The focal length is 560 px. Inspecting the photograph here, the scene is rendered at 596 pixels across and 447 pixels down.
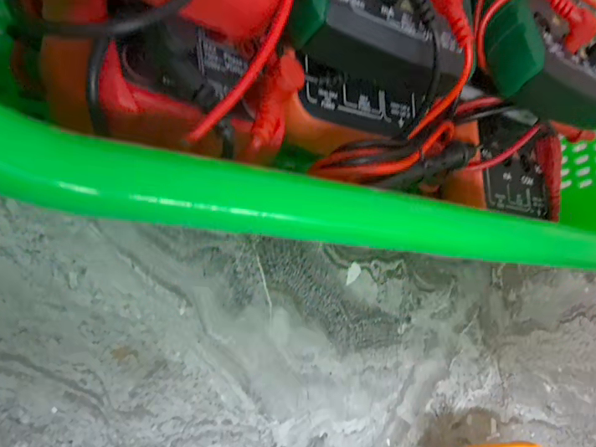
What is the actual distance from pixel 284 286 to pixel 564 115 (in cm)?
15.1

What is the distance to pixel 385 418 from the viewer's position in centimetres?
25.9

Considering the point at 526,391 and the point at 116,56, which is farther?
the point at 526,391

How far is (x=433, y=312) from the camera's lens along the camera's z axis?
0.963 feet

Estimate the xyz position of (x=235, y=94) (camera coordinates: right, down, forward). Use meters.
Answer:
(-0.016, -0.032, 0.168)

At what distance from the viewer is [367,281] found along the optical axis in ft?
0.910

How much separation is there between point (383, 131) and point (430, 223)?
3.36 inches

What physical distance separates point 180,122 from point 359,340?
0.132m

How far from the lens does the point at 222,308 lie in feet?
0.773

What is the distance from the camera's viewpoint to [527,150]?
1.006 feet

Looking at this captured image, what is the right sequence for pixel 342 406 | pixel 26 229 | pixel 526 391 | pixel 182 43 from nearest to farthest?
pixel 182 43 < pixel 26 229 < pixel 342 406 < pixel 526 391

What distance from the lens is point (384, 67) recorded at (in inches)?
8.62

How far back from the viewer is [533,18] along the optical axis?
9.41 inches

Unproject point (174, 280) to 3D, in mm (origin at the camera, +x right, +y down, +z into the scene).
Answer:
(-47, 23, 229)

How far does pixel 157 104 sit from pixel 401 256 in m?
0.157

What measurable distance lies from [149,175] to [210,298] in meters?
0.109

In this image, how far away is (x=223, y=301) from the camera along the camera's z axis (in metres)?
0.236

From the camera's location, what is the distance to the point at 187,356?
0.727 ft

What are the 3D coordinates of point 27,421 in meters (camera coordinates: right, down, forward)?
(-0.087, 0.062, 0.189)

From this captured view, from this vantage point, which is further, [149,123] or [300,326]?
[300,326]

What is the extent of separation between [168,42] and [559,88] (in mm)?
166

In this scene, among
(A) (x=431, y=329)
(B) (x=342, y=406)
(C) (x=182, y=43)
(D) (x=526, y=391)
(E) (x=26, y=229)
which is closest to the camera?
(C) (x=182, y=43)

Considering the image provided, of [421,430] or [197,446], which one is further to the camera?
[421,430]
